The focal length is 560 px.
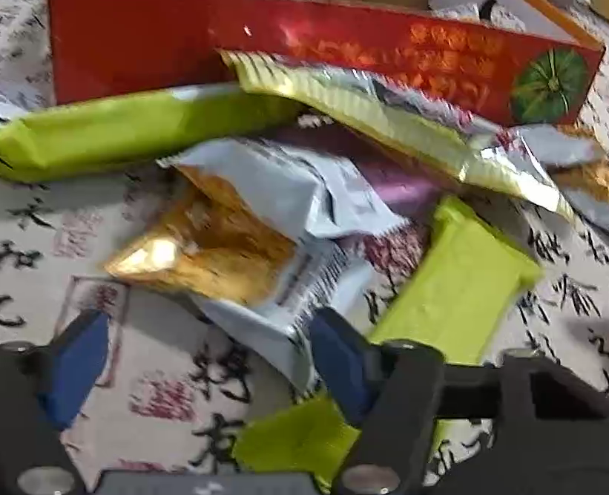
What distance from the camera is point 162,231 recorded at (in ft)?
0.625

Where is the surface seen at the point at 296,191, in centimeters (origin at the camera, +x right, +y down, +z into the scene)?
(-0.2, -1.7, 17.3)

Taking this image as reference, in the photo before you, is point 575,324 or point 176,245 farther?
point 575,324

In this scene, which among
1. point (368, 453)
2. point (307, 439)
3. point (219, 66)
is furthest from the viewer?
point (219, 66)

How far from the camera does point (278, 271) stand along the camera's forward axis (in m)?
0.187

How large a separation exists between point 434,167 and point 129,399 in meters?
0.148

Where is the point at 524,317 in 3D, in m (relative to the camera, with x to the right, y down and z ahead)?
(0.091, 0.030, 0.215)

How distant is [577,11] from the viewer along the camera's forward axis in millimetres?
671

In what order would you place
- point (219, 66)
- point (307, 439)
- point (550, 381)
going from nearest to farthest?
point (550, 381), point (307, 439), point (219, 66)

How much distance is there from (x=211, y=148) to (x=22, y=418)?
5.24 inches

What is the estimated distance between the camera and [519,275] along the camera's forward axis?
8.17 inches

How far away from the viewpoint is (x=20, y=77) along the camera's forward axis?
11.03 inches

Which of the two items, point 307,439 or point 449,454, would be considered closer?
point 307,439

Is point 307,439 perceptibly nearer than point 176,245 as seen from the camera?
Yes

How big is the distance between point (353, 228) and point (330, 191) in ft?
0.050

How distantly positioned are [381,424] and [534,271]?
0.528ft

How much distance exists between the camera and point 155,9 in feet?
0.740

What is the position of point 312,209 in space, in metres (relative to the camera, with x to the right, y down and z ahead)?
(0.002, -0.011, 0.165)

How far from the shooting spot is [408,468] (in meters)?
0.069

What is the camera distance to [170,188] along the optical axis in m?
0.232

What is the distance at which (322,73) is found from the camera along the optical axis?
0.610 feet

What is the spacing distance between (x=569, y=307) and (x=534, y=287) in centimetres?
1.9

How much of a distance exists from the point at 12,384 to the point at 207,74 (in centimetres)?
20.6
